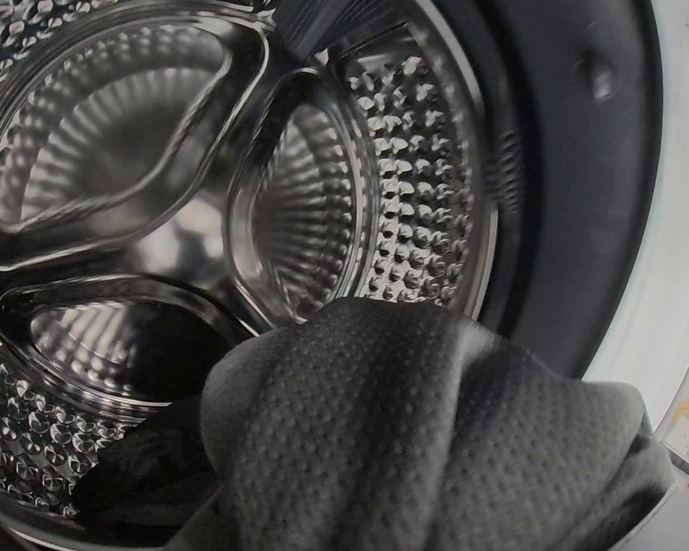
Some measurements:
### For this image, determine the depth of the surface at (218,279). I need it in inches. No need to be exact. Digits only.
10

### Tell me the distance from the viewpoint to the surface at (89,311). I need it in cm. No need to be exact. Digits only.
19

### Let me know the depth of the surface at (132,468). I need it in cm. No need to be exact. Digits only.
12

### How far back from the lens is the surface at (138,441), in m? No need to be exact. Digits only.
0.14

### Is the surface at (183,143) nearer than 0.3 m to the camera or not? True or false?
True

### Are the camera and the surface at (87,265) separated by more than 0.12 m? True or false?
True

